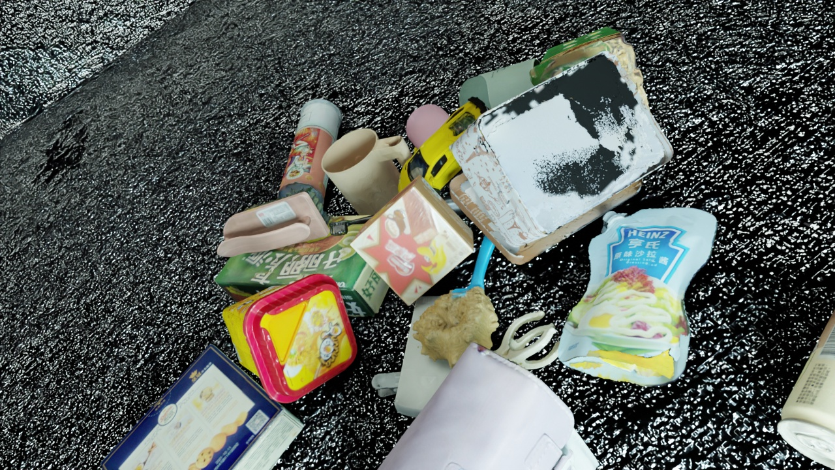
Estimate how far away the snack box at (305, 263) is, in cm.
77.2
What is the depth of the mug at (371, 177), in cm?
79.6
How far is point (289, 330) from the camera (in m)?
0.606
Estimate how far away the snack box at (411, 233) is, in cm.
65.1
